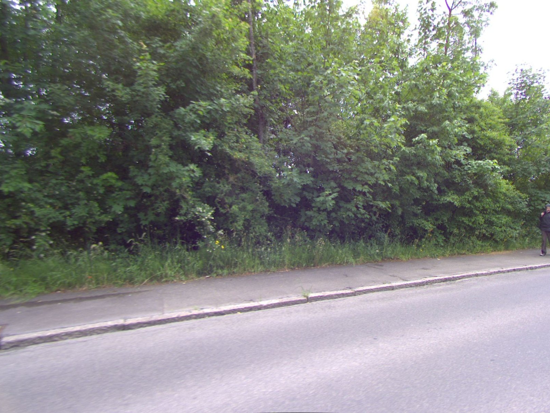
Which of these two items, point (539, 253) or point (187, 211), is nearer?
point (187, 211)

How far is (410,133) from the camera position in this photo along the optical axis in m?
9.85

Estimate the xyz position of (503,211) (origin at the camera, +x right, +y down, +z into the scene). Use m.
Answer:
(8.75, 0.20, 12.39)

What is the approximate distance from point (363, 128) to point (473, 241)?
19.4 feet

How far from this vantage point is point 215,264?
7.07 metres

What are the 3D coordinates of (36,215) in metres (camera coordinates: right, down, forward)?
(-3.99, 0.15, 5.97)

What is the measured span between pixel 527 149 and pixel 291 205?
35.7ft

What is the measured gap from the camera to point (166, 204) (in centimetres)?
664

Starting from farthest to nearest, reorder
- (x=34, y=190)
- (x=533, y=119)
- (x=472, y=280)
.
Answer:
(x=533, y=119)
(x=472, y=280)
(x=34, y=190)

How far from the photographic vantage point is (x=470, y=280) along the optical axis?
692cm

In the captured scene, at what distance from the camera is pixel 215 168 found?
758 cm

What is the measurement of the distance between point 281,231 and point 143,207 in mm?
3358

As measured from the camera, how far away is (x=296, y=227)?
868 cm

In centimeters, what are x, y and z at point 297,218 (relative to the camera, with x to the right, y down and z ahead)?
(59, 31, 890)

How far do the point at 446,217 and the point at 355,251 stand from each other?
4.00 m

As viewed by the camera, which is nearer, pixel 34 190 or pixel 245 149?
pixel 34 190

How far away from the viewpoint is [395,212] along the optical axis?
32.3 feet

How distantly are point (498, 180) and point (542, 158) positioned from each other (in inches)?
168

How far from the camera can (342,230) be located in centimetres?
946

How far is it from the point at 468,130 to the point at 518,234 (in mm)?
4478

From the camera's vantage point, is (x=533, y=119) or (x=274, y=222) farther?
(x=533, y=119)

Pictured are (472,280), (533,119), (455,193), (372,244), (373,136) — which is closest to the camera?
(472,280)

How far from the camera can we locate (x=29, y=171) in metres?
6.53
